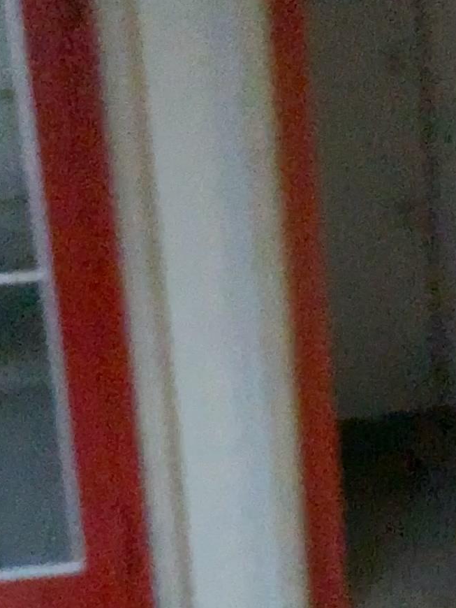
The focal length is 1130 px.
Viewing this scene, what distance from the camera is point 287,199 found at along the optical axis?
302 centimetres

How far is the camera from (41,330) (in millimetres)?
3242

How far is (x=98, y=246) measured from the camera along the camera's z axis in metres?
3.17

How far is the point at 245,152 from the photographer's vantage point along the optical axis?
2.96 metres

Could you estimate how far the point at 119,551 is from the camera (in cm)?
332

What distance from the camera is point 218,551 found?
3103 millimetres

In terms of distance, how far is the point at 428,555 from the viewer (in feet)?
12.1

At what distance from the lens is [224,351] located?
3.02 meters

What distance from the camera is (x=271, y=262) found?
303 cm

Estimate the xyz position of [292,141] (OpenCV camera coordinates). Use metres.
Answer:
(0.17, -0.43, 3.03)

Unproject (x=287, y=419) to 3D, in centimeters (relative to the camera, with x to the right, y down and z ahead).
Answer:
(16, 31, 303)
